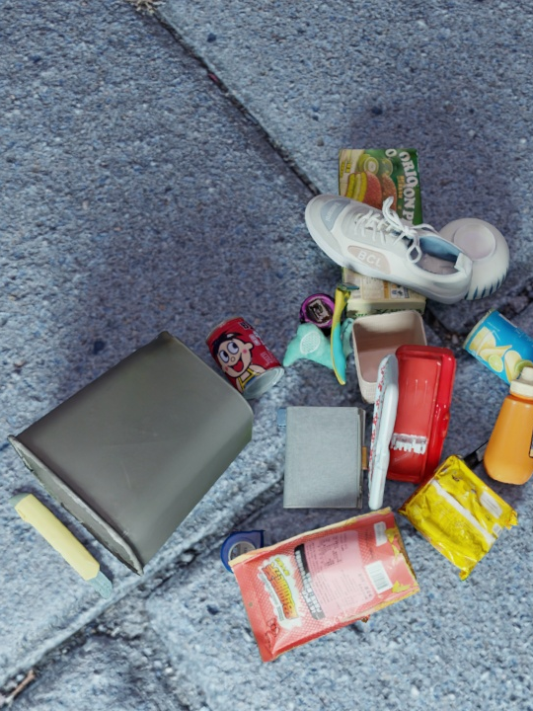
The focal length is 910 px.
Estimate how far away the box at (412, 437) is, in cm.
108.9
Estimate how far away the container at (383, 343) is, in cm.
117.2
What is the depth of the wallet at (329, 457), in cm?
115.9
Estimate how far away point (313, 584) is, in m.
1.040
